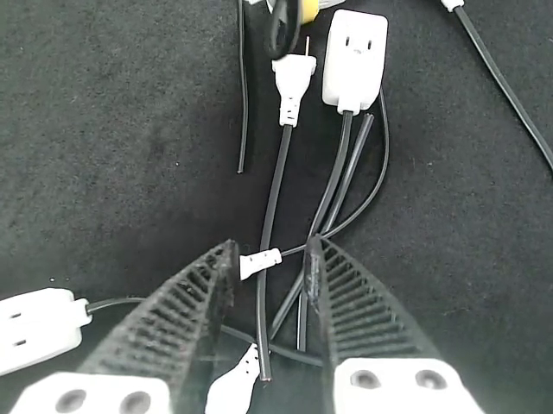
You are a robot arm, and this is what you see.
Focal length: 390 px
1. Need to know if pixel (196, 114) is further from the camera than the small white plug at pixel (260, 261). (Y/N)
Y
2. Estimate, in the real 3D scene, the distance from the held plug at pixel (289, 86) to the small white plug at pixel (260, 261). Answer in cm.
roughly 9.4 cm
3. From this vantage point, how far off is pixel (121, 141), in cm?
roughly 20.8 cm
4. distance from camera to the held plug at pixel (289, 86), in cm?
roughly 21.0 cm
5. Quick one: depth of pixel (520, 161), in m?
roughly 0.218 m
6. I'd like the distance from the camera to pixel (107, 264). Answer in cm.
roughly 19.4 cm
